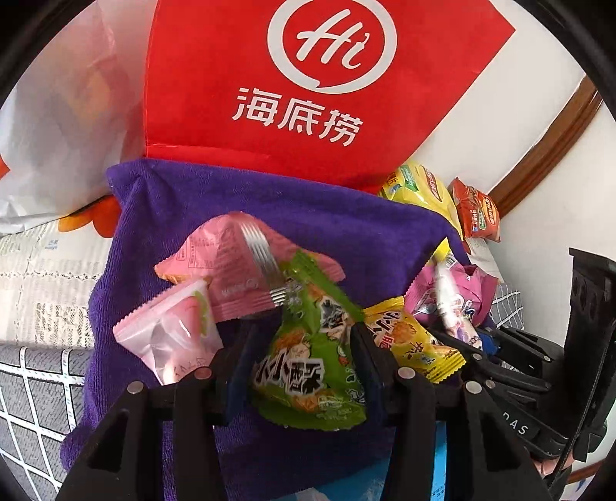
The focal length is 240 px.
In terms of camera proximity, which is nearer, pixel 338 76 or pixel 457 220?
pixel 338 76

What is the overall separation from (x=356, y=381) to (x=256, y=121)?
0.564ft

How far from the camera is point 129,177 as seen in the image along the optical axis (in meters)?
0.126

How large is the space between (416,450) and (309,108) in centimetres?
18.9

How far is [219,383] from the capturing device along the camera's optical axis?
2.83 inches

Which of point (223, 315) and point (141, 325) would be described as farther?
point (223, 315)

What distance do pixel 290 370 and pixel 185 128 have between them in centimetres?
16.9

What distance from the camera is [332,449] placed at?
11.1cm

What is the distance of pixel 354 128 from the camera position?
0.158 m

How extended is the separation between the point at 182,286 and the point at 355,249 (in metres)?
0.157

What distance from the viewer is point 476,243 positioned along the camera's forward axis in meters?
0.390

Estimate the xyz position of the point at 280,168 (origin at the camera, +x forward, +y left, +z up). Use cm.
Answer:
(18.2, 1.9, 8.2)

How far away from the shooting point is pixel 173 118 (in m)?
0.122

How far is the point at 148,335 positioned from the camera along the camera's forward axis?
9.2 centimetres

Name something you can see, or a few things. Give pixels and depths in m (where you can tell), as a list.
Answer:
- white plastic bag (58,127)
- yellow packet (408,343): 0.129 m
- red paper bag (316,89): 0.127 m
- purple cloth (270,216)
- green snack packet (308,362): 0.099 m

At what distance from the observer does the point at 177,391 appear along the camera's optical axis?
0.063 metres

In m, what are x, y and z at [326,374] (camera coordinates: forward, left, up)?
(0.098, -0.010, -0.048)

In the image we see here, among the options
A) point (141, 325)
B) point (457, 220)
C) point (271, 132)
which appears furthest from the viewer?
point (457, 220)
